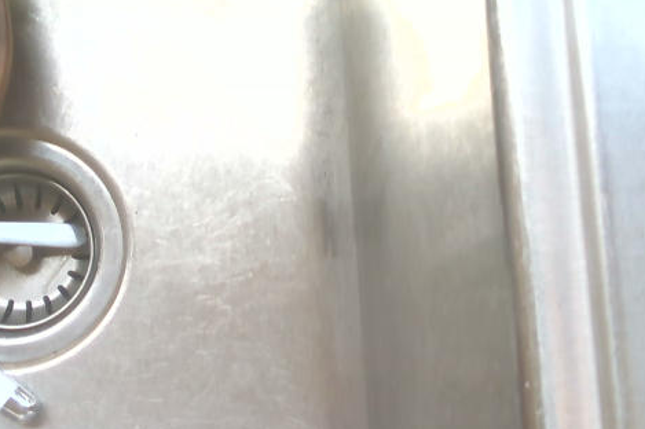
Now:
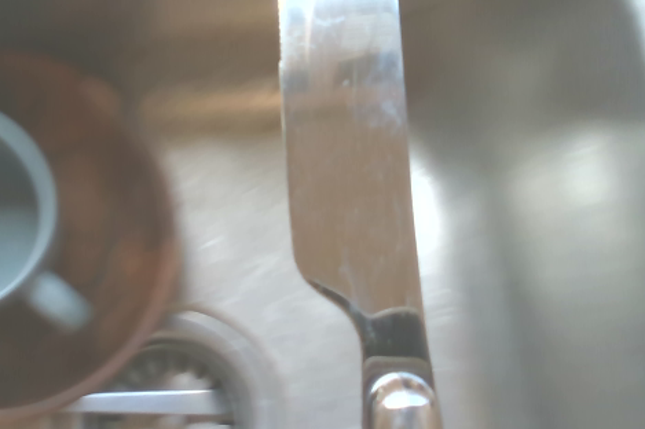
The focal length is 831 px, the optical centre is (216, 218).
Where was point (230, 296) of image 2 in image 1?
[79, 124]
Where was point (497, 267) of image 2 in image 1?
[348, 91]
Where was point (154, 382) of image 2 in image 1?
[7, 214]
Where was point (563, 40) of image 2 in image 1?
out of view
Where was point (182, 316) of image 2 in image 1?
[32, 145]
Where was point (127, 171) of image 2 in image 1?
out of view
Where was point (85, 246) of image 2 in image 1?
out of view
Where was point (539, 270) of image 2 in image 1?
[377, 86]
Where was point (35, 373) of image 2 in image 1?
out of view
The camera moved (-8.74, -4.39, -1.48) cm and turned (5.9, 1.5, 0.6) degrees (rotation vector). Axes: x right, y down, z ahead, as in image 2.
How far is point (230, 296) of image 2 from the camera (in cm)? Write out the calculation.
Same point in image 1: (79, 124)
Lens distortion: small
With the camera's turn undone = (79, 124) rotated by (-5.9, -1.5, -0.6) degrees = (57, 211)
Disparity in x = 57 - 230 = -173 px
Pixels from centre = 57 - 216 = -159 px
Depth = (focal length * move right - pixels from centre * move ahead) / disparity = (831 * (-8.74) - (-159) * (-1.48)) / (-173) = (-7262.94 - 235.32) / (-173) = -7498.26 / (-173) = 43.3 cm
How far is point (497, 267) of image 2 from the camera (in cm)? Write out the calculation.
Same point in image 1: (348, 91)
Lens distortion: small
With the camera's turn undone = (348, 91) rotated by (-5.9, -1.5, -0.6) degrees = (324, 177)
Disparity in x = 324 - 497 = -173 px
Pixels from centre = 324 - 216 = 108 px
Depth = (focal length * move right - pixels from centre * move ahead) / disparity = (831 * (-8.74) - 108 * (-1.48)) / (-173) = (-7262.94 - (-159.84)) / (-173) = -7103.1 / (-173) = 41.1 cm
